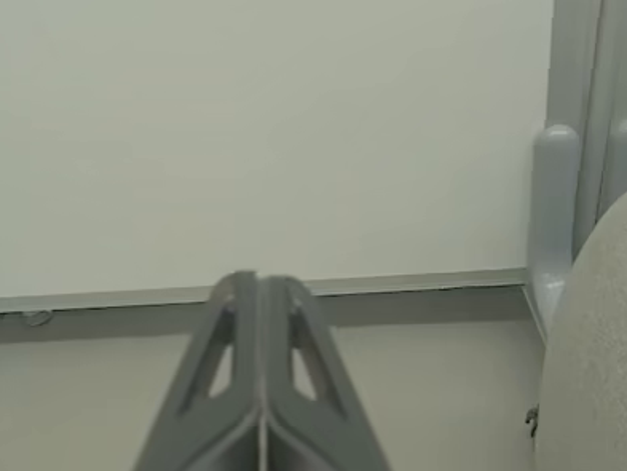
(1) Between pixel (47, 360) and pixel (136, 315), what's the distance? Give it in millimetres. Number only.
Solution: 119
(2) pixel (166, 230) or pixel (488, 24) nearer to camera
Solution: pixel (488, 24)
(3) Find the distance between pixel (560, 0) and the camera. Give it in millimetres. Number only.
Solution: 687
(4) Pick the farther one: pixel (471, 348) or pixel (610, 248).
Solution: pixel (471, 348)
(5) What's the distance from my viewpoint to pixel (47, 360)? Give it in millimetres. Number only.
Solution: 876
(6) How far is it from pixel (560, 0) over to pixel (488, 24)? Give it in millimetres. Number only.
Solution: 61
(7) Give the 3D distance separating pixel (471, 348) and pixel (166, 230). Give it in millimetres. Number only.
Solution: 343
